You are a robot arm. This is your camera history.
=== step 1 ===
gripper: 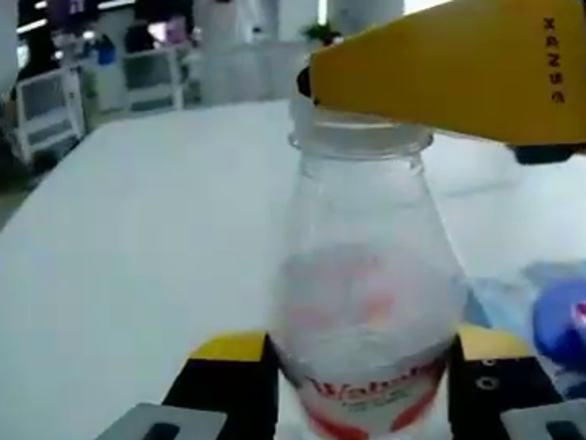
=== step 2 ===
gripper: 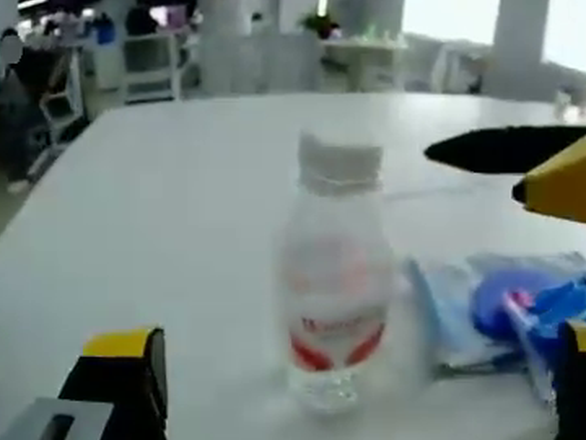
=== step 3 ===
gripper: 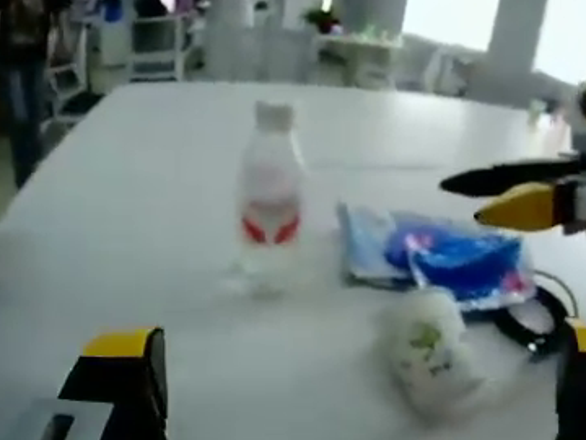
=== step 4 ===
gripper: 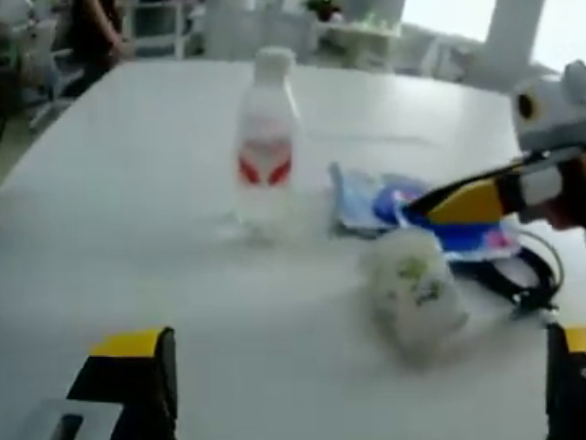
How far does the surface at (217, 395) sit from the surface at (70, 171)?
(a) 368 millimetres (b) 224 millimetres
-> a
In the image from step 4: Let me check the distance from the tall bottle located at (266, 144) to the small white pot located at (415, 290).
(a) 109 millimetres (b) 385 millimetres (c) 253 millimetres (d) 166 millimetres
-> d
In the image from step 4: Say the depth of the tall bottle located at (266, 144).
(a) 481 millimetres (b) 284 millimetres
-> b
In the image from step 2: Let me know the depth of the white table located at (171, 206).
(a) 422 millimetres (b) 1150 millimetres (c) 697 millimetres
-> a
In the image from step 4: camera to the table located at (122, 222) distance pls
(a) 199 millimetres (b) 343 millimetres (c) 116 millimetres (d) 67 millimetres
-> b
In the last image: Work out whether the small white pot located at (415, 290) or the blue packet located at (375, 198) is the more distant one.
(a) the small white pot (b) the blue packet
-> b
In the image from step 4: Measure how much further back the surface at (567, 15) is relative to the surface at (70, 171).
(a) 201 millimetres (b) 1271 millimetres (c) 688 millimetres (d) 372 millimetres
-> b
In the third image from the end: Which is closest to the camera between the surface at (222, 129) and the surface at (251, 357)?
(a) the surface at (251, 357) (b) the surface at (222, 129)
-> a
